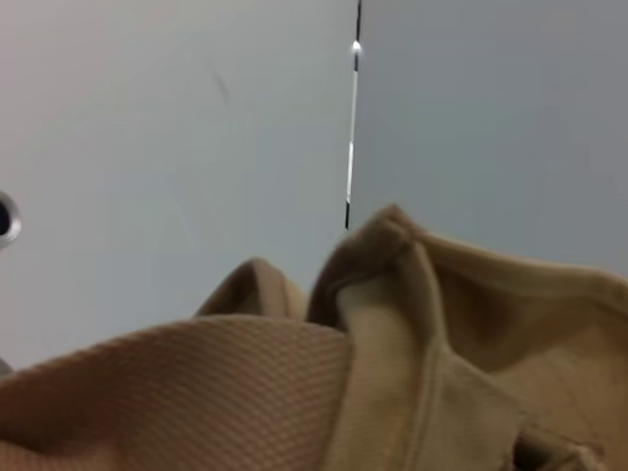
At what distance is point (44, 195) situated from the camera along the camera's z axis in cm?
67.1

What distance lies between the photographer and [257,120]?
76.0 cm

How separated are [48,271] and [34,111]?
0.455 feet

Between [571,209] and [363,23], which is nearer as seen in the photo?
[571,209]

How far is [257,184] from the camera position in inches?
29.94

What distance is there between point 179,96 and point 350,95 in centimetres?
18.8

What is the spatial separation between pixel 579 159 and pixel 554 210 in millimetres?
43

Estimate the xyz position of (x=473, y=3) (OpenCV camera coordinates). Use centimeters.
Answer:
(14.5, -21.1, 68.3)

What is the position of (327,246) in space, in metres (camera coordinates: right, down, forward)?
(0.014, 0.012, 0.796)

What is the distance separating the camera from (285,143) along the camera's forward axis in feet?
2.54

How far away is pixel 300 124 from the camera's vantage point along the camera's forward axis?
2.562 ft

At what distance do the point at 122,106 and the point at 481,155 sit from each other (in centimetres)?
32.7

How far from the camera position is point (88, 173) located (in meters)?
0.69

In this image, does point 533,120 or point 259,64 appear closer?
point 533,120

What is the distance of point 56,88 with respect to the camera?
674 millimetres

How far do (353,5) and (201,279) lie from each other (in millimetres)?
334

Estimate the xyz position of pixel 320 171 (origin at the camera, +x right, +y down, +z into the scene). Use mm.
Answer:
(7, -67, 791)

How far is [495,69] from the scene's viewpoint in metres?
0.65

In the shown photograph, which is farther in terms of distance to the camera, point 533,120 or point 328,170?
point 328,170

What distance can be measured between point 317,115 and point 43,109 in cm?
26.7

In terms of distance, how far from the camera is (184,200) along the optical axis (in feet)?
2.39
